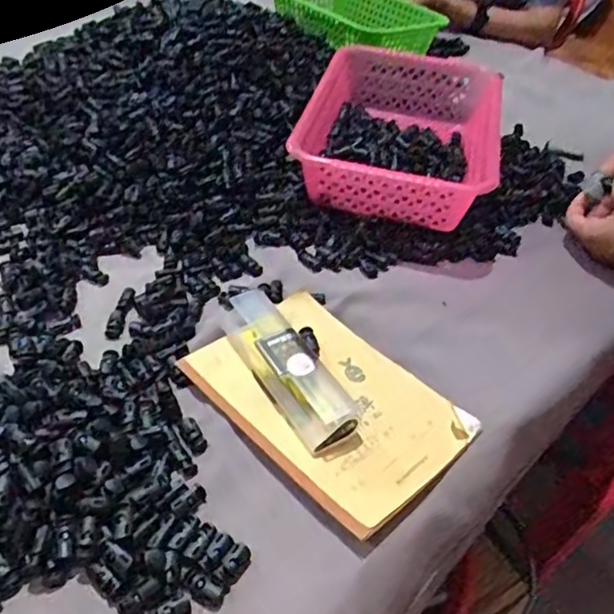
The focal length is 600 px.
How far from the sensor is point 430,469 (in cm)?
44.9

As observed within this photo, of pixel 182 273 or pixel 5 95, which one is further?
pixel 5 95

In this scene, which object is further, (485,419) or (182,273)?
(182,273)

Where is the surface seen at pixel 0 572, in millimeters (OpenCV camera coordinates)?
(-185, 160, 364)

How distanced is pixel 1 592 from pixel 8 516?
43mm

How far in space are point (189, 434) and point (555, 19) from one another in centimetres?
109.3

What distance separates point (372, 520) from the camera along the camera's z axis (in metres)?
0.41

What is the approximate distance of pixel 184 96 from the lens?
0.70 m

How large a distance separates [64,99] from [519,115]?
854mm

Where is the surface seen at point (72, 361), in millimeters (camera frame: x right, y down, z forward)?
(-193, 45, 495)

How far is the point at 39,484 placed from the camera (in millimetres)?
389

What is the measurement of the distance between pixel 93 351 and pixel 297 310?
0.599 feet

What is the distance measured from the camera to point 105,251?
0.61 metres

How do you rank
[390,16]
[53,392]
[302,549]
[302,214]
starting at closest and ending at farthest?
[302,549]
[53,392]
[302,214]
[390,16]

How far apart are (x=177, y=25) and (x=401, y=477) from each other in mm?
630

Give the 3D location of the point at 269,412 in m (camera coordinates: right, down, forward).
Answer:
(-0.030, 0.082, 0.471)

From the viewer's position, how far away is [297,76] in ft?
2.53

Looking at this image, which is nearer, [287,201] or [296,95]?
[287,201]

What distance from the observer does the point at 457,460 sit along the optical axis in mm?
460

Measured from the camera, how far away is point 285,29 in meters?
0.82

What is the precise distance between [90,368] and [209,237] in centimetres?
19.7

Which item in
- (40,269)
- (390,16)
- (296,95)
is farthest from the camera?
(390,16)

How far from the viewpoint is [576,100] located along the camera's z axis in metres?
1.04
